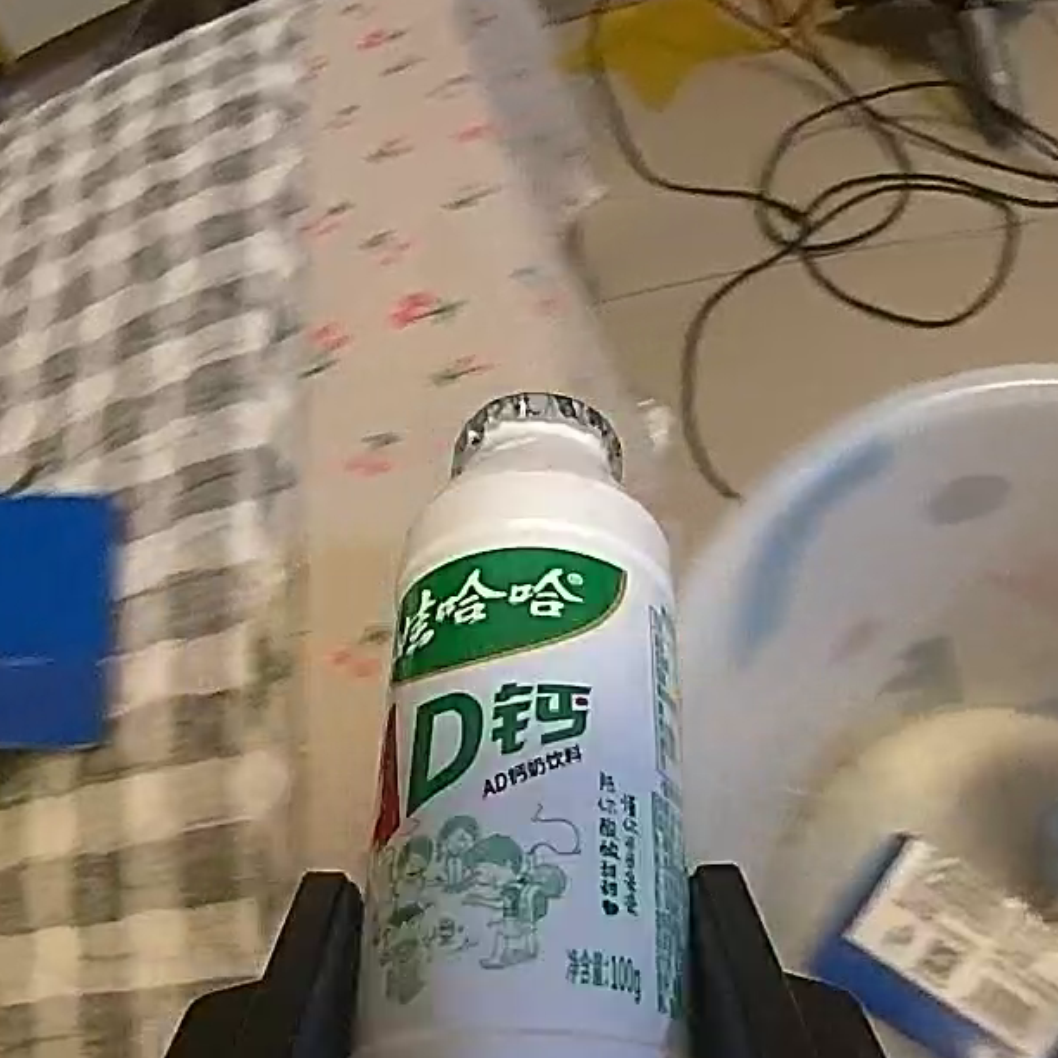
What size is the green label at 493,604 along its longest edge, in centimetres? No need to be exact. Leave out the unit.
3
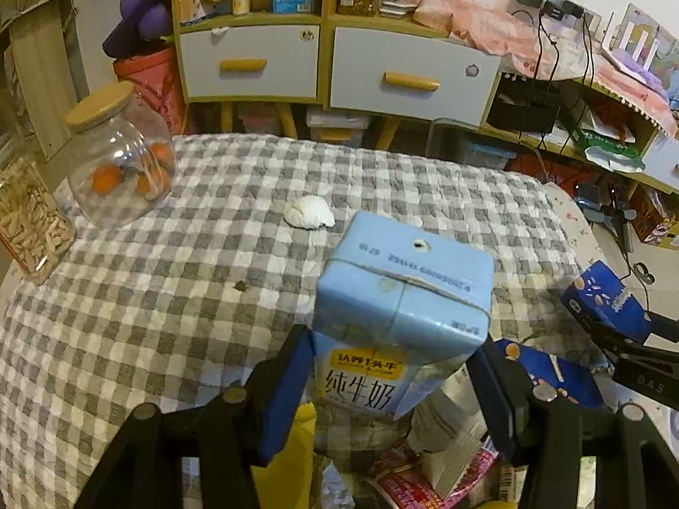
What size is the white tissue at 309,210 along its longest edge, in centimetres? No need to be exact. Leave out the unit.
4
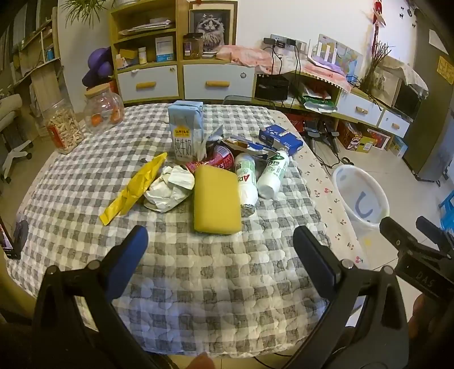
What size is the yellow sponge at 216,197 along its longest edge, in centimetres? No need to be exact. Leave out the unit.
9
